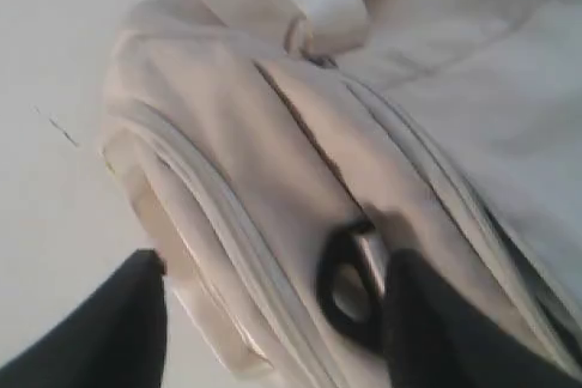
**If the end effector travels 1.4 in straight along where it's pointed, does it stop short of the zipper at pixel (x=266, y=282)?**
yes

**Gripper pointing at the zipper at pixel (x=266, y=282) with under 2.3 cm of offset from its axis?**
no

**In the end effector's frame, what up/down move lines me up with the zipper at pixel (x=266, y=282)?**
down: 1.8 in

